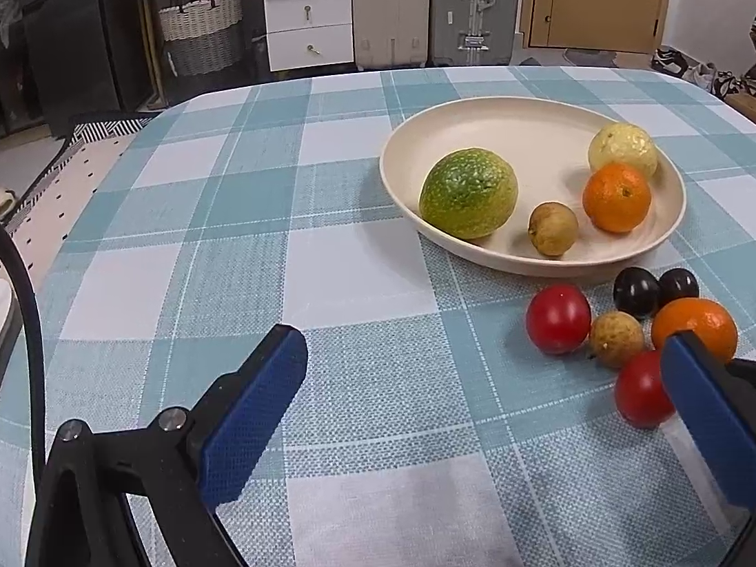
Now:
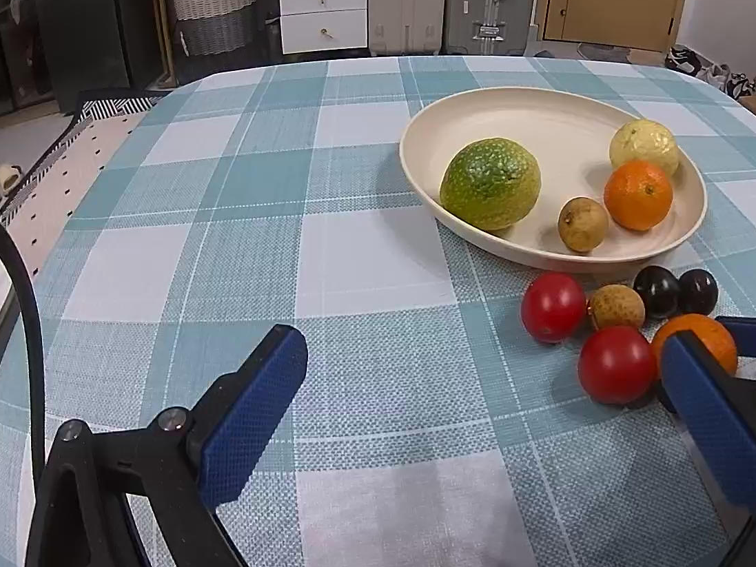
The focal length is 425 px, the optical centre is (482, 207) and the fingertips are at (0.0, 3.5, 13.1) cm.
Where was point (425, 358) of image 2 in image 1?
[408, 366]
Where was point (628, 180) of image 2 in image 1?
[605, 183]
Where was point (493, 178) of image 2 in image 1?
[469, 187]
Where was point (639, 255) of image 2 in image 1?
[617, 257]
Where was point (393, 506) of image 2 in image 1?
[382, 509]
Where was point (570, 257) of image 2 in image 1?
[547, 262]
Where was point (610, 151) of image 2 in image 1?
[589, 156]
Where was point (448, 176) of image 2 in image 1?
[426, 187]
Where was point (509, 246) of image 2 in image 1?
[488, 254]
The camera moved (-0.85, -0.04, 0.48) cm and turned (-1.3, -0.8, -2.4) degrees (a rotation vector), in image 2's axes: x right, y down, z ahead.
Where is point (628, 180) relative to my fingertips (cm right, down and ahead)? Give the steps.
In image 1: (605, 183)
Lens distortion: too large to triangulate
Depth ~ 24.1 cm
Right of the camera ~ 8.6 cm
Down from the camera ~ -1.6 cm
Offset = (right, down, depth) - fingertips = (8.6, -1.6, 24.1) - (0.0, 3.5, 13.1) = (8.6, -5.1, 11.0) cm
Would closing now pinch that exact spot? no
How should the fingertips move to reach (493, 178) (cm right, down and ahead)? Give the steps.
In image 1: (469, 187)
Lens distortion: small
Corrected for the turn = (469, 187) rotated by (1.3, 0.8, 2.4) degrees = (476, 177)
Parallax in x = 476 - 493 = -17 px
Pixels from centre = 476 - 482 = -6 px
Depth = (focal length * move right - pixels from centre * move ahead) / parallax = (425 * (-0.85) - (-6) * 0.48) / (-17) = (-361.25 - (-2.88)) / (-17) = -358.37 / (-17) = 21.1 cm
Right of the camera = (x - centre x) * depth / focal length = (493 - 482) * 21.1 / 425 = 0.5 cm
Down from the camera = (y - centre y) * depth / focal length = (178 - 207) * 21.1 / 425 = -1.4 cm
Offset = (right, down, depth) - fingertips = (0.5, -1.4, 21.1) - (0.0, 3.5, 13.1) = (0.5, -4.9, 8.0) cm
Would closing now pinch that exact spot? no
